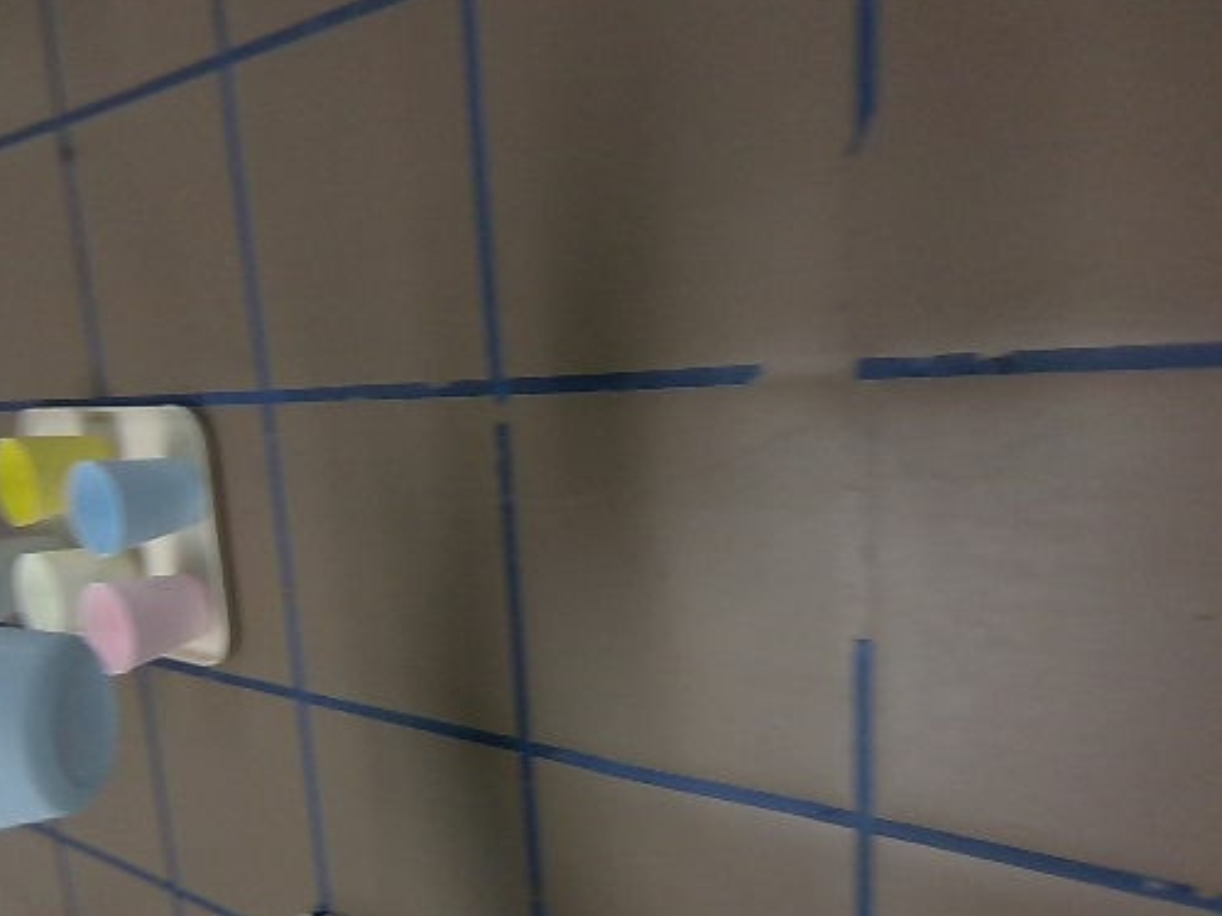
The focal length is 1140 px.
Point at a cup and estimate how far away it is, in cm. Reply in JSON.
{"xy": [138, 620], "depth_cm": 90.0}
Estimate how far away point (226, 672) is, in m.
0.98
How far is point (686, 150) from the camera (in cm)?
58.1
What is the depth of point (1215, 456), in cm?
46.4
